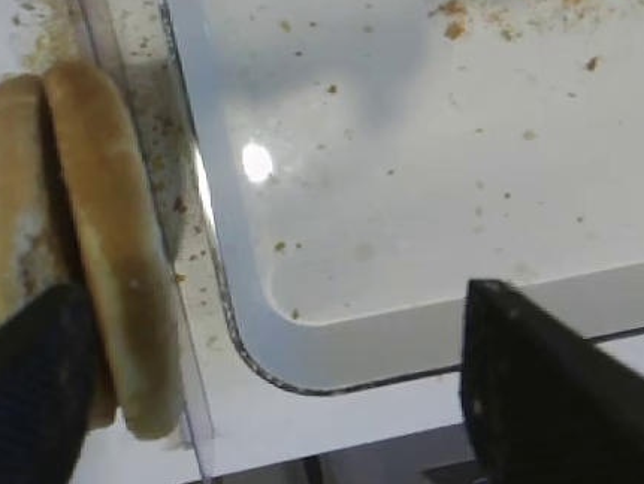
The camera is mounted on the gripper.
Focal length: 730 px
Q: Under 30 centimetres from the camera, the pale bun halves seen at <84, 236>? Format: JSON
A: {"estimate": true}
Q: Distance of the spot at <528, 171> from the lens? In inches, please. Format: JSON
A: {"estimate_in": 9.4}
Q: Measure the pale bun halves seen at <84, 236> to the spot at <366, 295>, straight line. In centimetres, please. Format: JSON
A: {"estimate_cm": 12.9}
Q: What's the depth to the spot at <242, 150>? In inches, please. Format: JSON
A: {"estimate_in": 8.8}
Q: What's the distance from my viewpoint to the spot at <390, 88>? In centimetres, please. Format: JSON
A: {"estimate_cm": 22.3}
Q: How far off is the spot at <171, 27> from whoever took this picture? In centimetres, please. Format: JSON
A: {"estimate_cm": 18.4}
